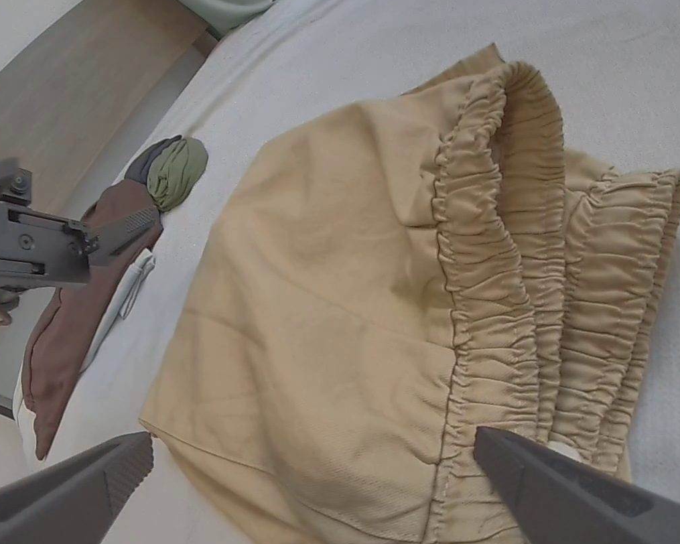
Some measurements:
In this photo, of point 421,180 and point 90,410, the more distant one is point 90,410.
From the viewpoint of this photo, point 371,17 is 37.8 centimetres away.
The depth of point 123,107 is 89.6 centimetres.
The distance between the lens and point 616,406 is 9.2 centimetres.
